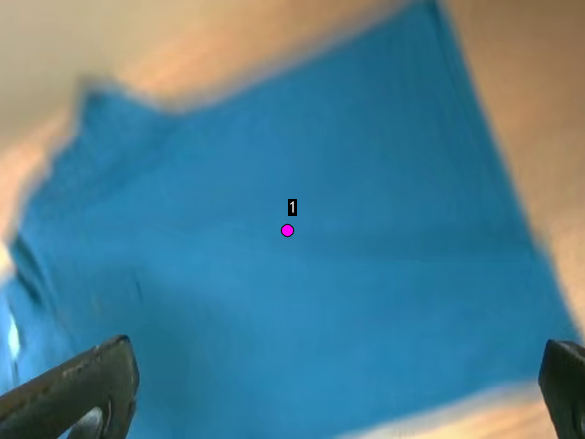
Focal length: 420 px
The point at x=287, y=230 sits 44.7 centimeters from the gripper's fingertips.
